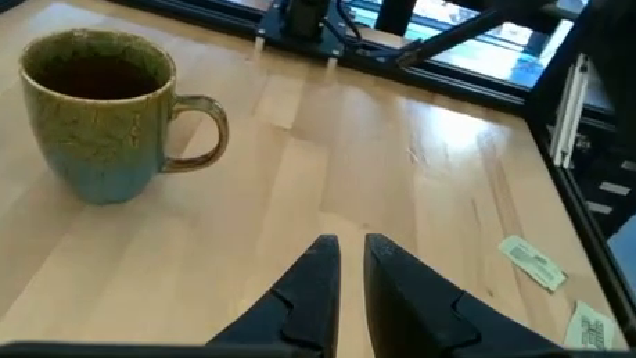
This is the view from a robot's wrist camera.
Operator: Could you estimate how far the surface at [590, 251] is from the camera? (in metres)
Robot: 0.475 m.
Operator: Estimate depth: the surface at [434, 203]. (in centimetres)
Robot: 46.7 cm.
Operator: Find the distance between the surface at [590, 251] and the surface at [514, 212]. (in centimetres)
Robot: 8.3 cm.
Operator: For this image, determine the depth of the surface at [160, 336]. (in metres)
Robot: 0.288 m.
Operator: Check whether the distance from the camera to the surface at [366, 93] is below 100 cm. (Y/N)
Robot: Y.
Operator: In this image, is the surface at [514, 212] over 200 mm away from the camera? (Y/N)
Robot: Y.
